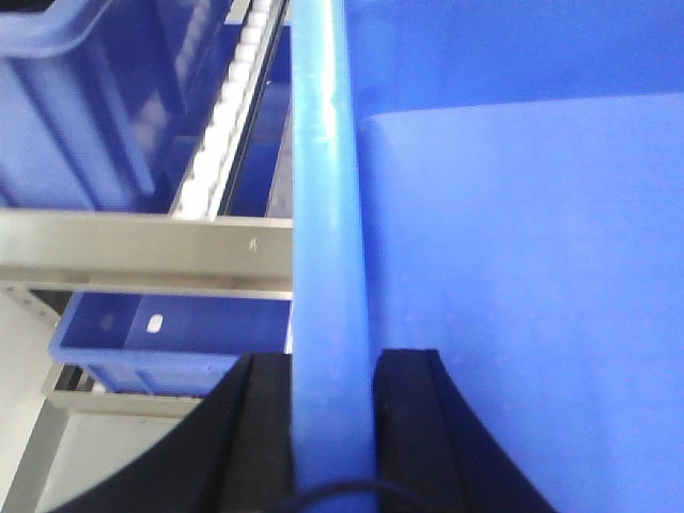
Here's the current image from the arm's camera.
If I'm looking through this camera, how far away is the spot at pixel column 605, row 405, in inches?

About 9.9 in from the camera.

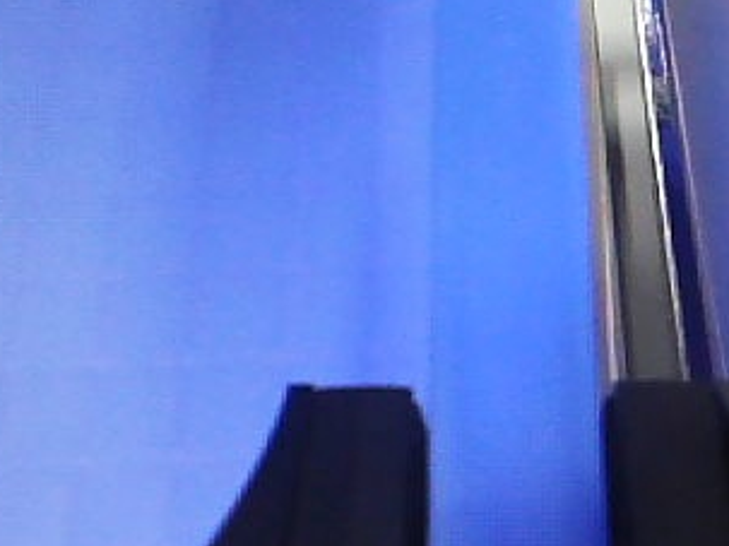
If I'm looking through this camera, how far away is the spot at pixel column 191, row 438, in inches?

About 10.8 in from the camera.

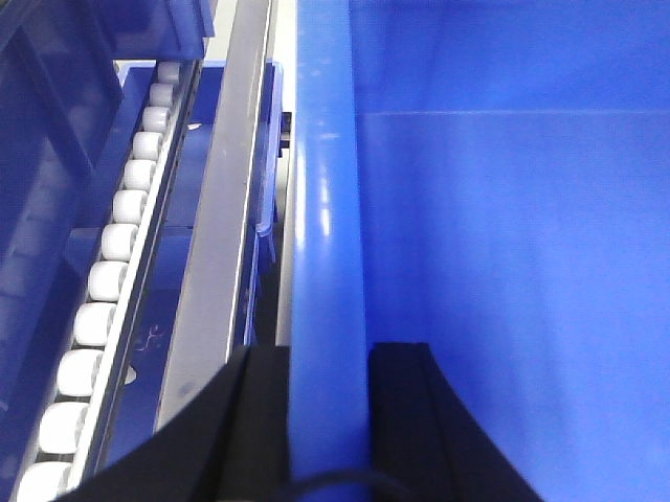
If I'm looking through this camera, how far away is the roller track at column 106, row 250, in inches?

About 16.3 in from the camera.

